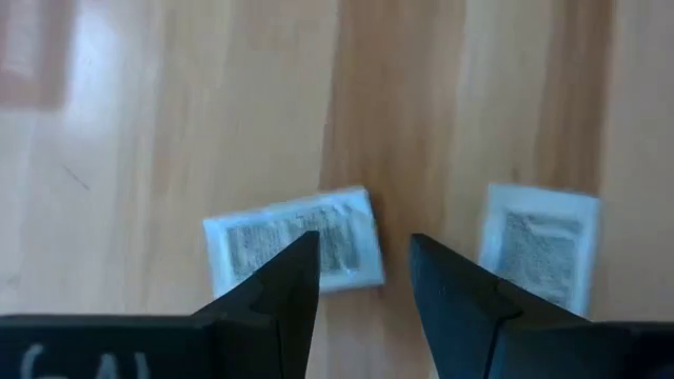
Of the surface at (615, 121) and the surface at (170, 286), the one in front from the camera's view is the surface at (615, 121).
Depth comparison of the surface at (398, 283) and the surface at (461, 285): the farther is the surface at (398, 283).
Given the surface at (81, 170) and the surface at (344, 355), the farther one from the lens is the surface at (81, 170).
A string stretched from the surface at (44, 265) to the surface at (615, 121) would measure 21.2cm.
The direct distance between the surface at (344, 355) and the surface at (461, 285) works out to 5.7cm.
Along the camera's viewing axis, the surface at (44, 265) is 14.0cm out.
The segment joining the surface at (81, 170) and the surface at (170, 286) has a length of 6.3cm.
